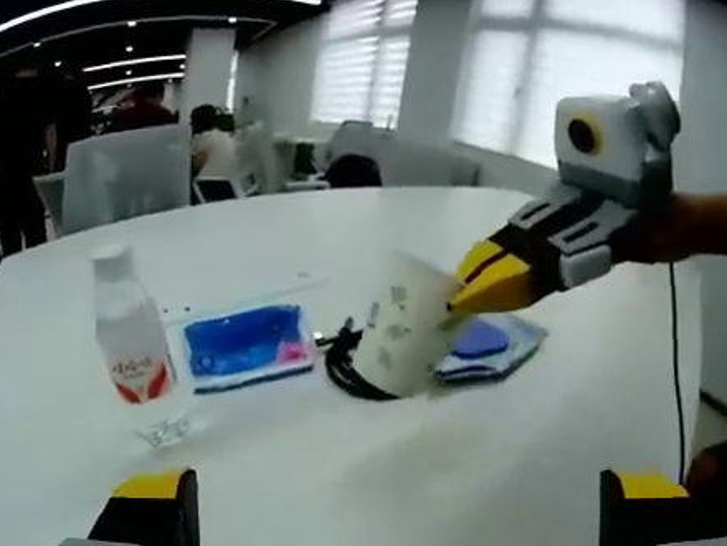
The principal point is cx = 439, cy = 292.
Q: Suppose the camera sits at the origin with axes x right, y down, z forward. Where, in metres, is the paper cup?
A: [-0.003, 0.015, 0.204]
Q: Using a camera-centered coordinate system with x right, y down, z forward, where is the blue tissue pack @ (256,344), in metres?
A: [-0.180, 0.043, 0.363]
